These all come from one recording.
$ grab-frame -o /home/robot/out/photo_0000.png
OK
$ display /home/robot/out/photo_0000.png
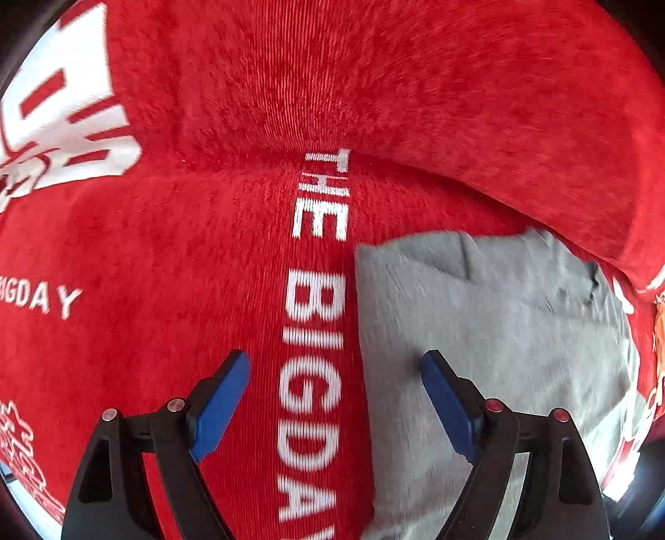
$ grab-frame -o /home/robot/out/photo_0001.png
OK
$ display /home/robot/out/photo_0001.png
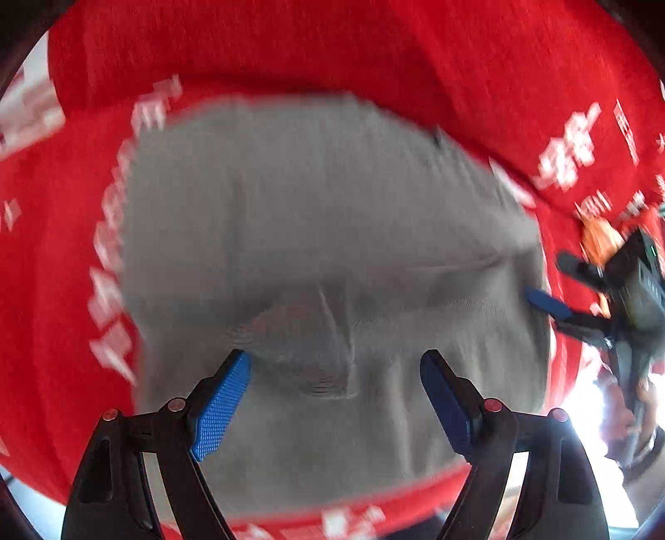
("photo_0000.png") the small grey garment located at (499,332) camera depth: 13.8 centimeters.
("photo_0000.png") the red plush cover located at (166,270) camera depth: 15.5 centimeters.
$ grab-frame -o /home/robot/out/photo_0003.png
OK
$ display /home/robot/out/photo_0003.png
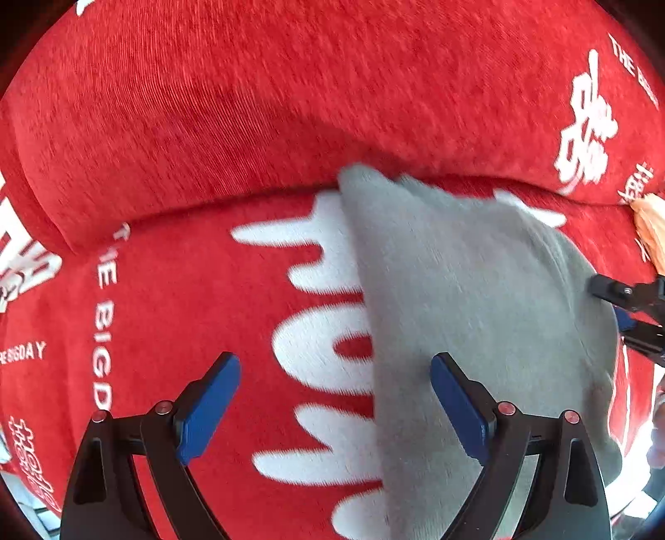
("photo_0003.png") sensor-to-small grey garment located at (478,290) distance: 14.1 centimeters.
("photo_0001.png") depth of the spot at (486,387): 18.1 centimeters.
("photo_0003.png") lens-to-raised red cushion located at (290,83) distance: 12.0 centimeters.
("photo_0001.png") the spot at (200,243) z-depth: 14.3 centimeters.
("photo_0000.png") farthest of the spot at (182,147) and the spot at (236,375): The spot at (182,147).
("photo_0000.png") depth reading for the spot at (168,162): 17.1 centimeters.
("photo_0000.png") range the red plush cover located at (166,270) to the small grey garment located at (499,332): 23.1 centimeters.
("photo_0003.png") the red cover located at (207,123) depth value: 13.6 centimeters.
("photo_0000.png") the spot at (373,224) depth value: 16.9 centimeters.
